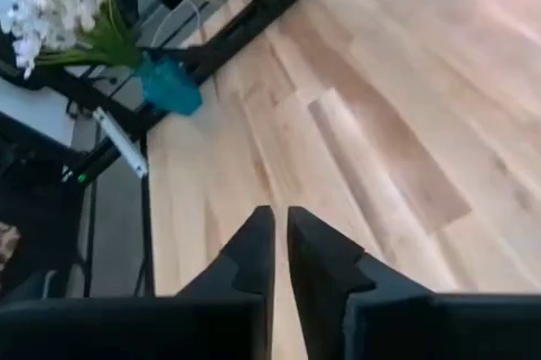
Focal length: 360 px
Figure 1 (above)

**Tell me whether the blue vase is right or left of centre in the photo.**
left

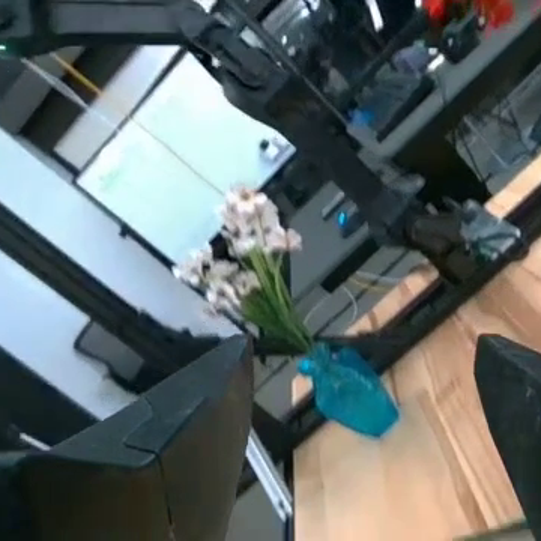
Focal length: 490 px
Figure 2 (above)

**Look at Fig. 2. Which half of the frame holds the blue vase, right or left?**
right

